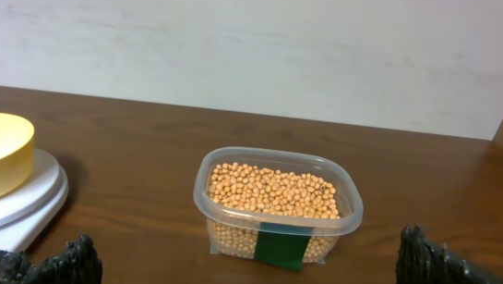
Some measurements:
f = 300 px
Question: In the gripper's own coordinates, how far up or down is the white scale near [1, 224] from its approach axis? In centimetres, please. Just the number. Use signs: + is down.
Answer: 9.2

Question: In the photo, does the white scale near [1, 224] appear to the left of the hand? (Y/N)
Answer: Y

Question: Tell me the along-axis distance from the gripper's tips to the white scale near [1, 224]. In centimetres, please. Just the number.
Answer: 14.3

